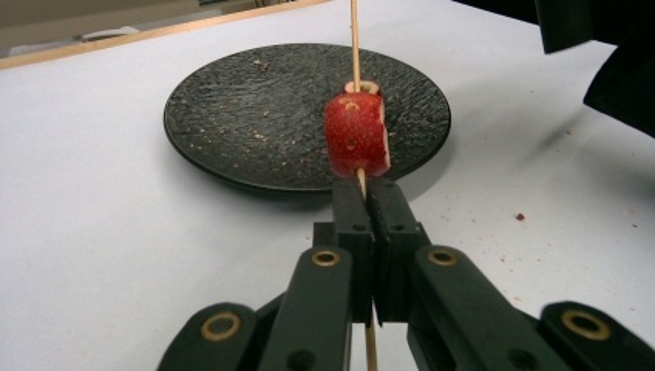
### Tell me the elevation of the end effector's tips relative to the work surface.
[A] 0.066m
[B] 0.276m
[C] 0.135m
[A] 0.066m

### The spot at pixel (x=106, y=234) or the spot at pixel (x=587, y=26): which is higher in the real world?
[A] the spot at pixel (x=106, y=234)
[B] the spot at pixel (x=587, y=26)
[B] the spot at pixel (x=587, y=26)

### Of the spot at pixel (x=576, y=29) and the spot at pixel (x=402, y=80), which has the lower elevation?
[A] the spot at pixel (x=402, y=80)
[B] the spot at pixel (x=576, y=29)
[A] the spot at pixel (x=402, y=80)

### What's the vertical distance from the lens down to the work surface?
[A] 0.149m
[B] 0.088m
[A] 0.149m

